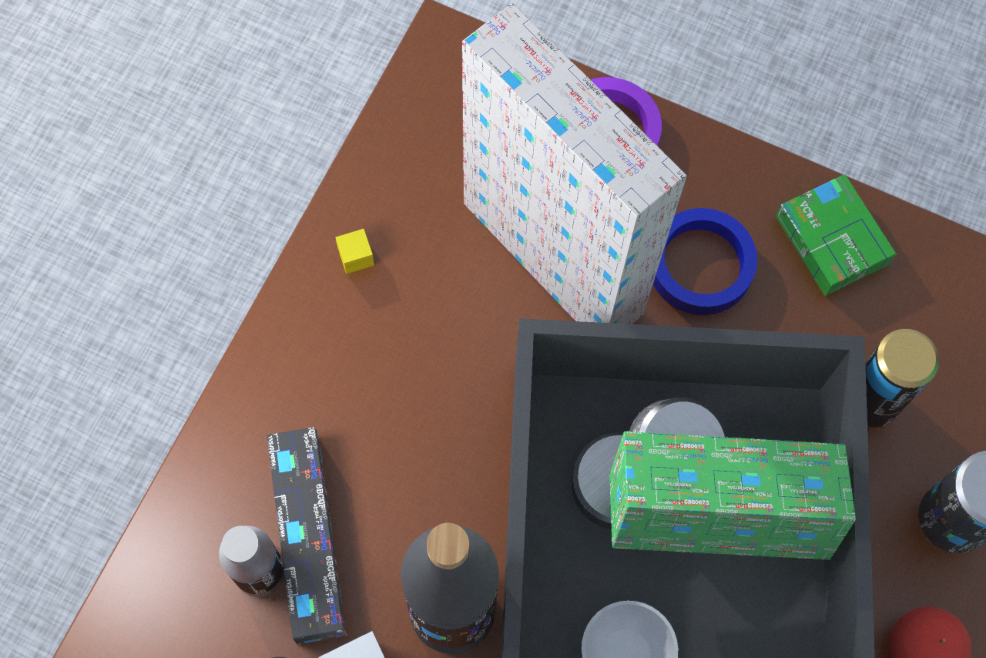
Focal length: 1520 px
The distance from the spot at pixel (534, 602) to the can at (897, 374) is 0.4 metres.
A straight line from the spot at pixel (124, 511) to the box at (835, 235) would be 1.2 metres long.
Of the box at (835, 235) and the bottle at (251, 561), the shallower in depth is the bottle.
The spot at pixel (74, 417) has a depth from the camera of 2.2 metres.
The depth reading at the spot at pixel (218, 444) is 1.4 metres.
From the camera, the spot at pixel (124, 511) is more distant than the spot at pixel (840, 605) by 0.9 metres.
